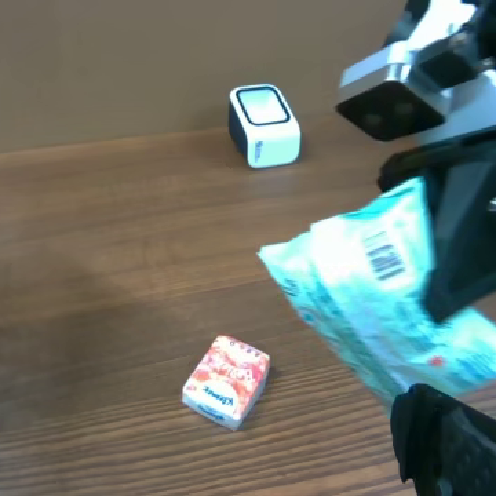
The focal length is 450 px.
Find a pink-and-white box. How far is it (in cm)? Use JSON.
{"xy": [223, 386], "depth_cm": 39.6}
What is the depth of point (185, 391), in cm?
39.4
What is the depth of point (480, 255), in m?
0.20
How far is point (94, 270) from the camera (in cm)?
53.7
